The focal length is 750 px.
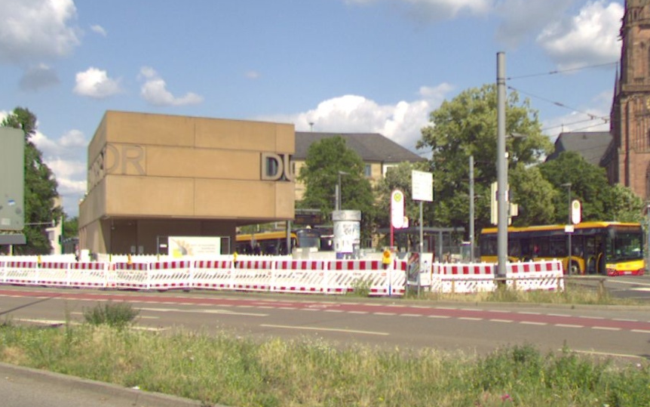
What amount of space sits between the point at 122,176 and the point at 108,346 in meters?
25.9

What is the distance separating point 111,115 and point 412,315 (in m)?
22.6

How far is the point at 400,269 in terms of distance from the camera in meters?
20.7

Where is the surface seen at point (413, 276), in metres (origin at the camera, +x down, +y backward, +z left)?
(1.91, -20.14, -2.37)

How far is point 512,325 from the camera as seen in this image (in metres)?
14.4

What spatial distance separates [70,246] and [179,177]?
2851 cm

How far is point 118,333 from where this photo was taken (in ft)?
37.8

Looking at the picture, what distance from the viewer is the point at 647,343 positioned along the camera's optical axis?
459 inches

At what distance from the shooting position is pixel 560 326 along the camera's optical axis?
1402 centimetres

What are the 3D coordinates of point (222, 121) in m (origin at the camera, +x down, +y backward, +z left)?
(-3.84, -36.76, 4.99)

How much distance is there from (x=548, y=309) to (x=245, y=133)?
2245 cm

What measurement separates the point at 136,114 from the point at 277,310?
2003 cm

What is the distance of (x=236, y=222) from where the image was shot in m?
37.6

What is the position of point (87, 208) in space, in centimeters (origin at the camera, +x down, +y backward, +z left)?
(32, -4533, 1416)

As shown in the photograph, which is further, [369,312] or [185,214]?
[185,214]

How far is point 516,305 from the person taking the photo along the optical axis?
715 inches

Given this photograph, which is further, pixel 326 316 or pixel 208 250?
pixel 208 250

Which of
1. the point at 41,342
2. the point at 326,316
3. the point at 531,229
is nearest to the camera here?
the point at 41,342

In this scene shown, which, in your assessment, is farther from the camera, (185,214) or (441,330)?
(185,214)

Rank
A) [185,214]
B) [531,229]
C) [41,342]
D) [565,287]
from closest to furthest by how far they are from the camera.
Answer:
1. [41,342]
2. [565,287]
3. [185,214]
4. [531,229]

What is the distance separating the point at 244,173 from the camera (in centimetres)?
3700

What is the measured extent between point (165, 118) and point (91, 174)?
11067 millimetres

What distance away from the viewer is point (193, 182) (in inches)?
1422
